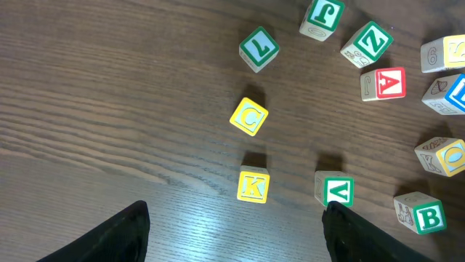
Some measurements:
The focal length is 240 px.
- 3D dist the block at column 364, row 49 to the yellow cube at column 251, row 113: 0.128 m
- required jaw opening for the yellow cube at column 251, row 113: 0.030 m
